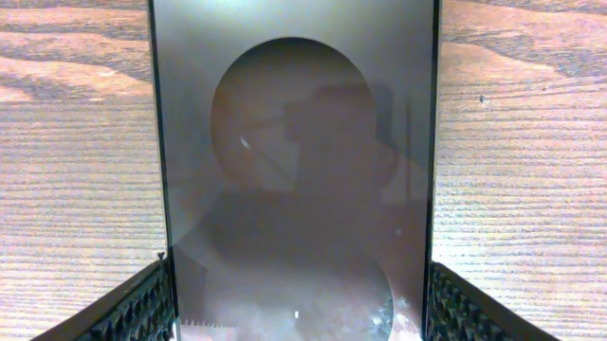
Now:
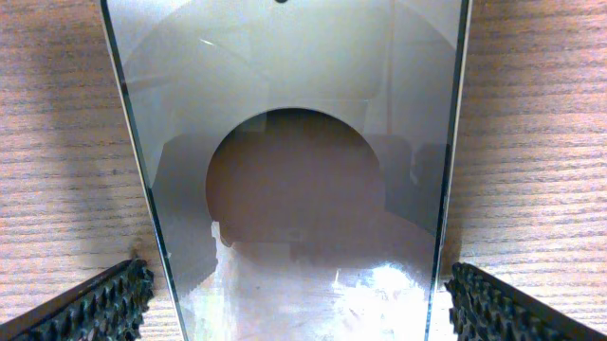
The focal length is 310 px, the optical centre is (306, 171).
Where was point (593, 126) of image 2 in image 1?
[513, 184]
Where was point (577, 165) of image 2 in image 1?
[506, 207]
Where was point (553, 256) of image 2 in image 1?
[497, 268]
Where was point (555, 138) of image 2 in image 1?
[490, 190]
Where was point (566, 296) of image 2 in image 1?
[508, 297]
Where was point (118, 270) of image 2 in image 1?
on the gripper
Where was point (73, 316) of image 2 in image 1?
on the gripper
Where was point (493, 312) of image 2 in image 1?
on the gripper
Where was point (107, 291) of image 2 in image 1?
on the gripper
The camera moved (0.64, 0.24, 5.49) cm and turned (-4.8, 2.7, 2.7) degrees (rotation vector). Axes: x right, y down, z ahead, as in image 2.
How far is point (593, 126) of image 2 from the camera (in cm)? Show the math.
Match in image 1: (513, 184)
Lens distortion: small
Without the rotation = (513, 184) rotated by (4.8, -2.7, -2.7) degrees = (493, 149)
Disparity in x = 493 - 593 = -100 px
Pixels from centre = 493 - 306 = 187 px
Depth = (focal length * move right - pixels from centre * move ahead) / disparity = (310 * 0.64 - 187 * 5.49) / (-100) = (198.4 - 1026.63) / (-100) = -828.23 / (-100) = 8.3 cm
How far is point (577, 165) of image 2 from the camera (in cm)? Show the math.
Match in image 1: (506, 207)
Lens distortion: small
Without the rotation = (506, 207) rotated by (4.8, -2.7, -2.7) degrees = (486, 171)
Disparity in x = 486 - 577 = -91 px
Pixels from centre = 486 - 306 = 180 px
Depth = (focal length * move right - pixels from centre * move ahead) / disparity = (310 * 0.64 - 180 * 5.49) / (-91) = (198.4 - 988.2) / (-91) = -789.8 / (-91) = 8.7 cm
